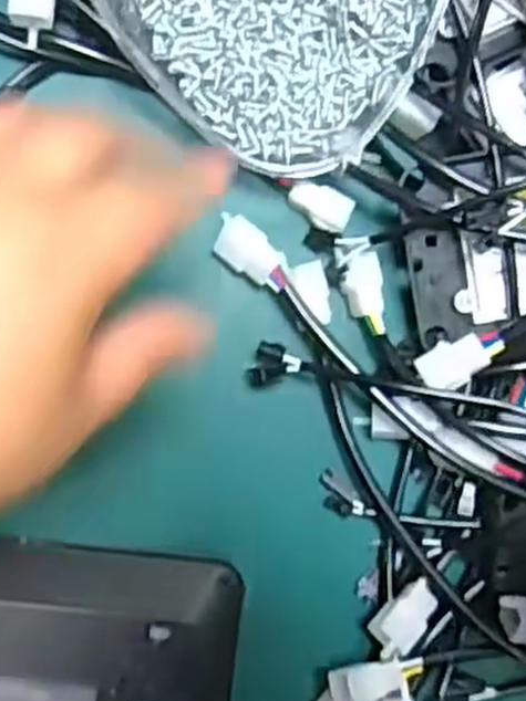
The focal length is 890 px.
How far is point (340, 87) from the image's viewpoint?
377 mm

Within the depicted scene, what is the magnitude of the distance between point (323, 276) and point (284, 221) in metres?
0.032

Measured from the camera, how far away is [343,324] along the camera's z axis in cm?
41.7

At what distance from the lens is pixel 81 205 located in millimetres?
217

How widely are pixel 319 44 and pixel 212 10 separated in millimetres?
48

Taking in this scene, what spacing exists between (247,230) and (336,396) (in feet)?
0.280

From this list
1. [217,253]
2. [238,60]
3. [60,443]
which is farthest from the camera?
[217,253]

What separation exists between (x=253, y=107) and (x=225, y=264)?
2.90 inches

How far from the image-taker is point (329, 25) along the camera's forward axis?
0.369m

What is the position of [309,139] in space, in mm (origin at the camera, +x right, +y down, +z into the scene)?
(20, -92, 381)

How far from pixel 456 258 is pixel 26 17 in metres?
0.213

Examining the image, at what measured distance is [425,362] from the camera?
15.34 inches

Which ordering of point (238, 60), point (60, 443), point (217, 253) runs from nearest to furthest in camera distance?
point (60, 443) < point (238, 60) < point (217, 253)

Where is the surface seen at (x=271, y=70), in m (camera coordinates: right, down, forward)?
(0.004, -0.118, 0.368)

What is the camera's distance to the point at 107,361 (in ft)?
0.787

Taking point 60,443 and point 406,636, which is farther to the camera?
point 406,636

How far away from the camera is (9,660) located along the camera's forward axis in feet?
1.218

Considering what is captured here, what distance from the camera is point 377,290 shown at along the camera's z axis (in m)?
0.404

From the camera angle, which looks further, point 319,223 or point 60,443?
point 319,223

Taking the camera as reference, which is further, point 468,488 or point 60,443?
point 468,488

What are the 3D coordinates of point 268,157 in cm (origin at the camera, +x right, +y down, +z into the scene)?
(0.2, -8.4, 38.0)

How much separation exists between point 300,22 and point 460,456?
19.9 centimetres

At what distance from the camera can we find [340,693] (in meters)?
0.384
